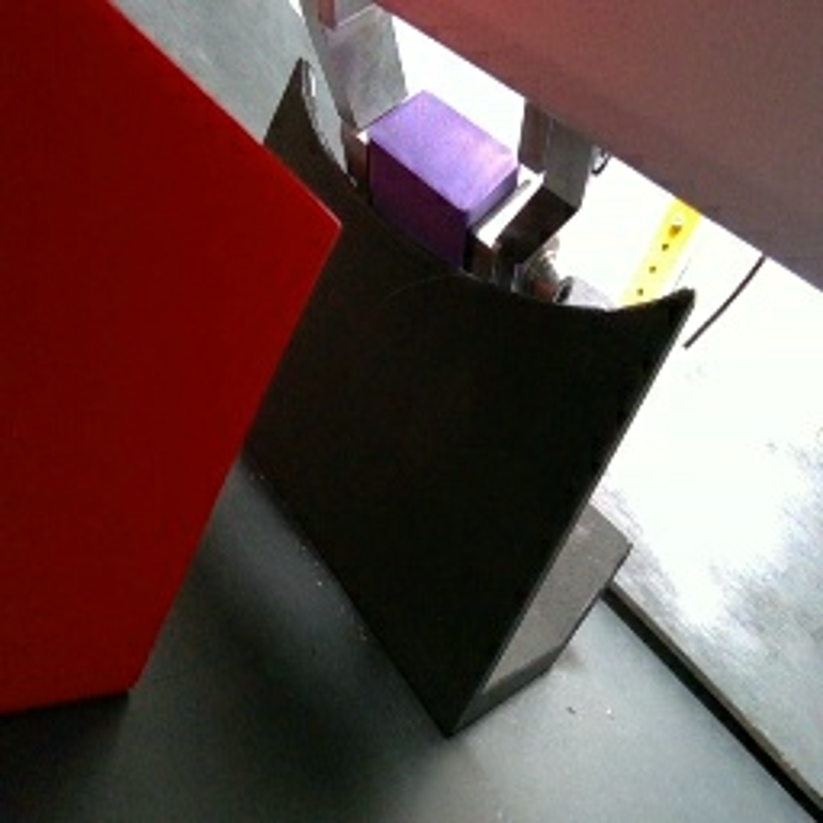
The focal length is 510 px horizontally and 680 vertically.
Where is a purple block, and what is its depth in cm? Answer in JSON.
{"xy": [432, 171], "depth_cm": 11.5}
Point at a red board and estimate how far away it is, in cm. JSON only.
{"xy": [159, 268], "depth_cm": 4.1}
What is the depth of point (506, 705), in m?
0.12
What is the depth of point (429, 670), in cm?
9.9
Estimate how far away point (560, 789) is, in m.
0.10
